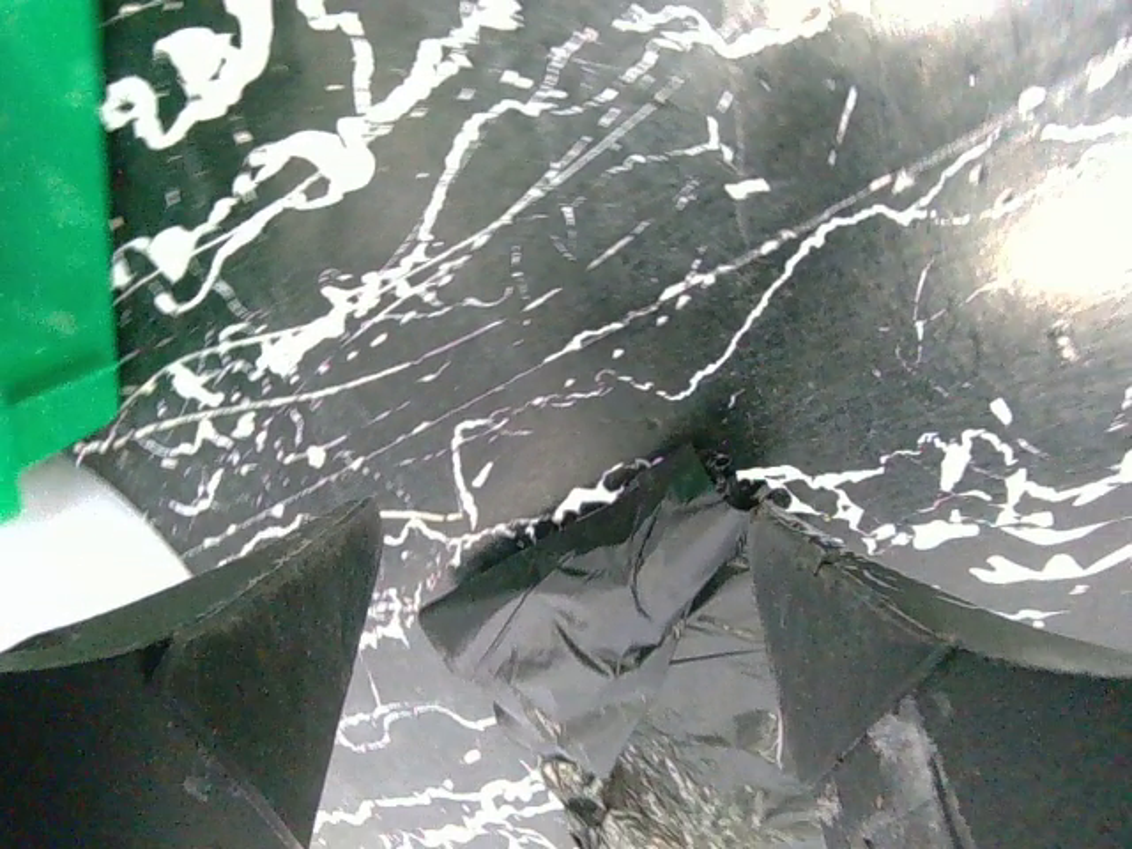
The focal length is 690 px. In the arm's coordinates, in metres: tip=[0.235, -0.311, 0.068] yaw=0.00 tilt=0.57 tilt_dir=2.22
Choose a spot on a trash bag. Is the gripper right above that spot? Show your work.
Trash bag: at (720, 681)
Spot straight below the gripper: (627, 430)
Offset right in the image ≈ 0.034 m
Offset up in the image ≈ -0.085 m
Image right, in the arm's axes = (cos(yaw), sin(yaw)) = (cos(0.00), sin(0.00)) = (1.000, 0.000)
Image up, in the arm's axes = (-sin(yaw), cos(yaw)) = (0.000, 1.000)
Move = offset right * image right + offset up * image up = 0.034 * (1.000, 0.000) + (-0.085) * (0.000, 1.000) = (0.034, -0.085) m
Goal = tip + move = (0.235, -0.311) + (0.034, -0.085) = (0.269, -0.396) m
Length of the move = sqrt(0.034^2 + (-0.085)^2) = 0.092 m
Lined up (within 0.02 m)? 0.092 >= 0.02, so no
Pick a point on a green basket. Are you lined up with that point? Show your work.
Green basket: at (57, 310)
Spot straight below the gripper: (627, 430)
Offset right in the image ≈ -0.180 m
Offset up in the image ≈ 0.023 m
Image right, in the arm's axes = (cos(yaw), sin(yaw)) = (cos(0.00), sin(0.00)) = (1.000, 0.000)
Image up, in the arm's axes = (-sin(yaw), cos(yaw)) = (0.000, 1.000)
Move = offset right * image right + offset up * image up = -0.180 * (1.000, 0.000) + 0.023 * (0.000, 1.000) = (-0.180, 0.023) m
Goal = tip + move = (0.235, -0.311) + (-0.180, 0.023) = (0.055, -0.288) m
Length of the move = sqrt((-0.180)^2 + 0.023^2) = 0.181 m
Lined up (within 0.02 m)? 0.181 >= 0.02, so no
